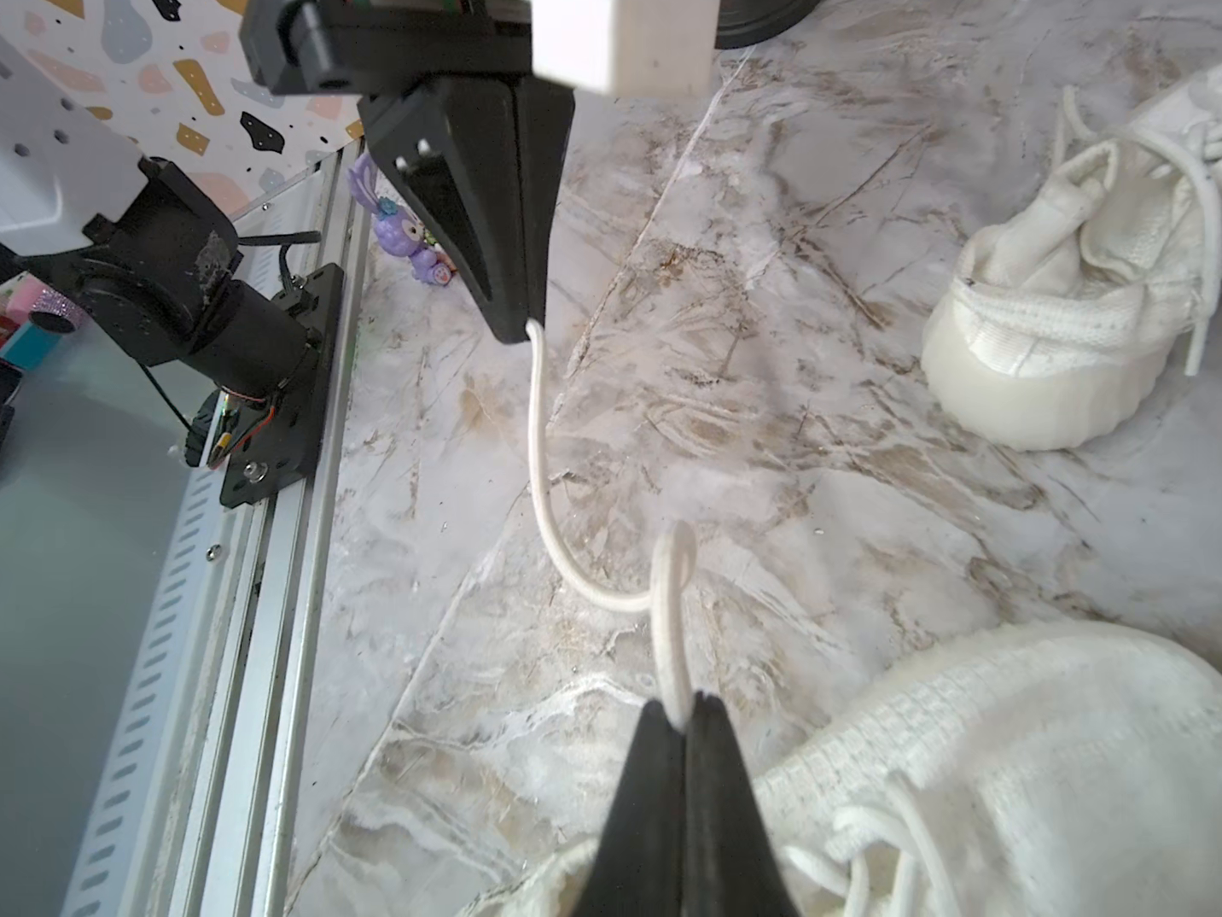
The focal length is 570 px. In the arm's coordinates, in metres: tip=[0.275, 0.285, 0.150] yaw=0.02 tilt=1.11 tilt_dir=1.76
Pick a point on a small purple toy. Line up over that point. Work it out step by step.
Small purple toy: at (399, 231)
Spot straight below the gripper: (689, 728)
Error right in the image ≈ -0.239 m
Error up in the image ≈ 0.306 m
Image right, in the arm's axes = (cos(yaw), sin(yaw)) = (cos(0.02), sin(0.02)) = (1.000, 0.020)
Image up, in the arm's axes = (-sin(yaw), cos(yaw)) = (-0.020, 1.000)
Move = error right * image right + error up * image up = -0.239 * (1.000, 0.020) + 0.306 * (-0.020, 1.000) = (-0.245, 0.301) m
New position = tip + move = (0.275, 0.285) + (-0.245, 0.301) = (0.030, 0.586) m
Length of the move = sqrt((-0.245)^2 + 0.301^2) = 0.388 m
Lined up already (within 0.02 m)? 0.388 >= 0.02, so no
